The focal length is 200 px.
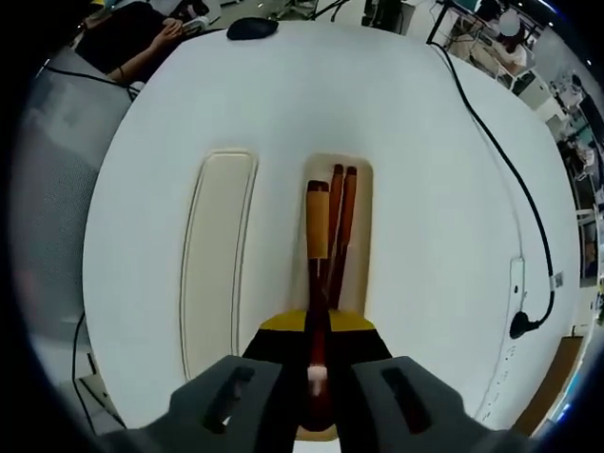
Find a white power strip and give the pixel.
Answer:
(517,293)

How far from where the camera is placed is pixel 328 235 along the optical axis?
13.6 centimetres

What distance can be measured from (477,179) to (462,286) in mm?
123

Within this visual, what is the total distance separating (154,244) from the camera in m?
0.15

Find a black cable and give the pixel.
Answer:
[522,186]

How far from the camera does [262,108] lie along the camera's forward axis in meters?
0.18

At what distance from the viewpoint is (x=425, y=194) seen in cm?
15.6

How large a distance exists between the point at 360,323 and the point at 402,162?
0.480 feet

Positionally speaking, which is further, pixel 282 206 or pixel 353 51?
pixel 353 51

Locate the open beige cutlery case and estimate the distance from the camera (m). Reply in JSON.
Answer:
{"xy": [364, 222], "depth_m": 0.151}

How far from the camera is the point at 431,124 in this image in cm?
17.4

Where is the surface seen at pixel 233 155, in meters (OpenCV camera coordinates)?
(-0.063, -0.064, 0.167)

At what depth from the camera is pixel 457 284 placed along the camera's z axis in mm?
138

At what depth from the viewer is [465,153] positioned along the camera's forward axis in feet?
0.54

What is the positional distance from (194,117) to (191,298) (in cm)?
19.0

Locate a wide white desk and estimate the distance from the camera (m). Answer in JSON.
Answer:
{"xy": [445, 188], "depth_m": 0.157}

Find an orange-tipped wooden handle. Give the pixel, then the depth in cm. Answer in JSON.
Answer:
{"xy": [318, 236], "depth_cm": 13.3}

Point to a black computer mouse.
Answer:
[252,28]

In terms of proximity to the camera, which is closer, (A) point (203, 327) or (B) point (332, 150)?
(A) point (203, 327)

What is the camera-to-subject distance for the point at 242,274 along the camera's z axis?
146 millimetres

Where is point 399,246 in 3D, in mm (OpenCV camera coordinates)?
(77, 16, 147)

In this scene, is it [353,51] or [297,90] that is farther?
[353,51]

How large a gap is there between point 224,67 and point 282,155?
195 millimetres
